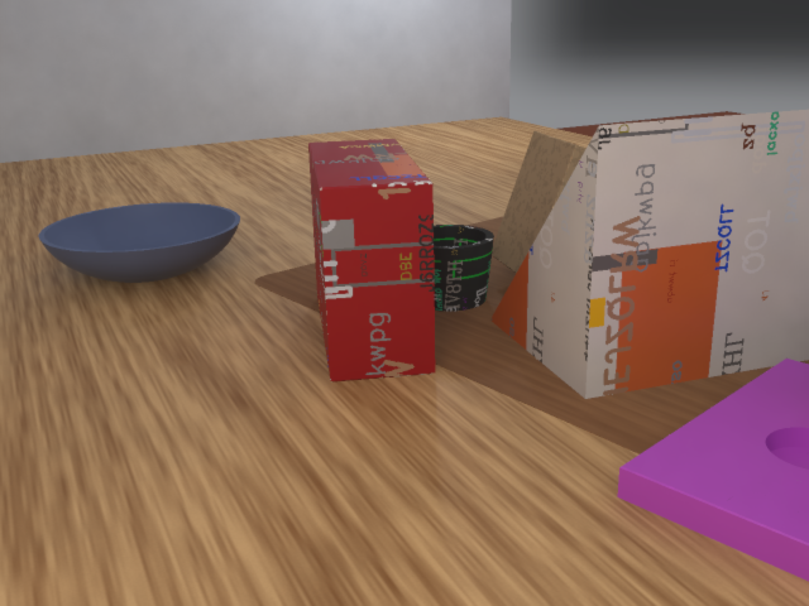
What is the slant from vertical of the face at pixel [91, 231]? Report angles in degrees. 38°
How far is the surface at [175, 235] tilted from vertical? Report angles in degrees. 52°
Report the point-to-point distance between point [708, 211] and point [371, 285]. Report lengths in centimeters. 13.9 centimetres
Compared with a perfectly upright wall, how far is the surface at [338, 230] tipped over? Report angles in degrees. 0°
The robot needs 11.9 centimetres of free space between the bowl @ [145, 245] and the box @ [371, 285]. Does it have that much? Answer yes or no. no
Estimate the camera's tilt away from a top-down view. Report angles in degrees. 70°
